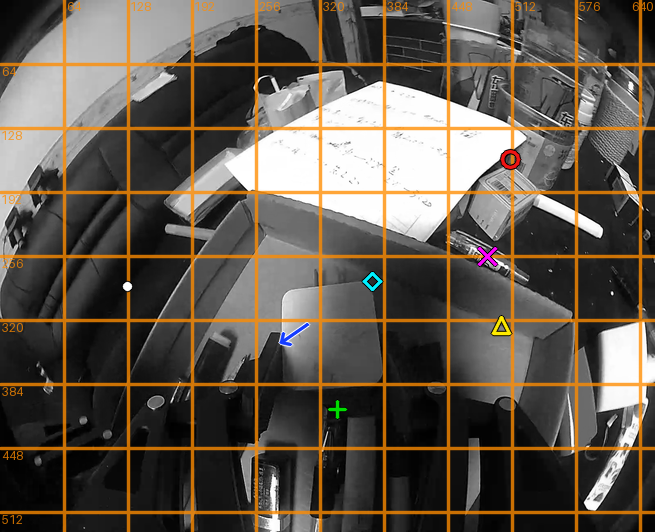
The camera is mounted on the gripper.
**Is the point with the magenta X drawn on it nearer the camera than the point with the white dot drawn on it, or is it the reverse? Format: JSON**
{"value": "point with the magenta X drawn on it"}

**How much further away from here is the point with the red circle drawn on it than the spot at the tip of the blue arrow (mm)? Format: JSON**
{"value_mm": 43}

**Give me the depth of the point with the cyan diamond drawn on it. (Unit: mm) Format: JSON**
{"value_mm": 140}

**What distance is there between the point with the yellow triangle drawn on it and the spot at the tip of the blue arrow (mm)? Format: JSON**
{"value_mm": 118}

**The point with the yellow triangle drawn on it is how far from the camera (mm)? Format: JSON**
{"value_mm": 114}

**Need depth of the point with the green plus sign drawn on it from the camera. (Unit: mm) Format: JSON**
{"value_mm": 109}

